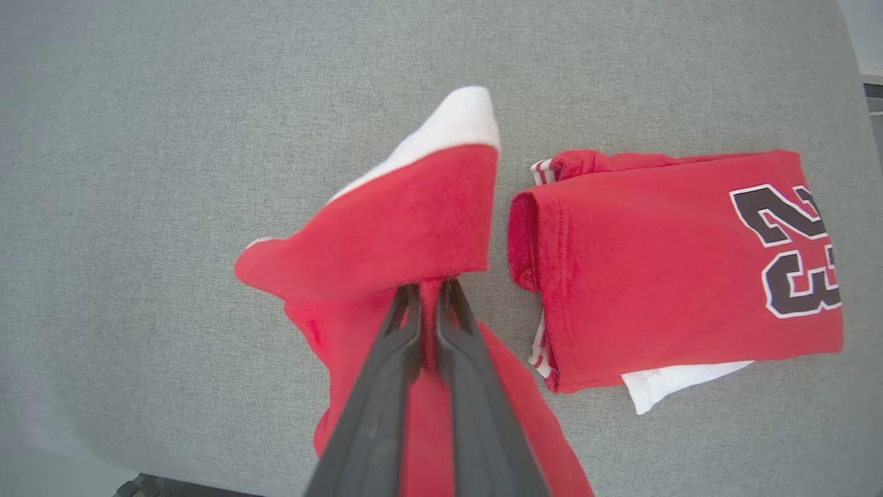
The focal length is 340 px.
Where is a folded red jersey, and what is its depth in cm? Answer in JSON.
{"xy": [661, 262], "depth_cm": 20.0}
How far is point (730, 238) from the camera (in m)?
0.202
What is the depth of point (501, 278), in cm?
23.7
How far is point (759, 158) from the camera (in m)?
0.221
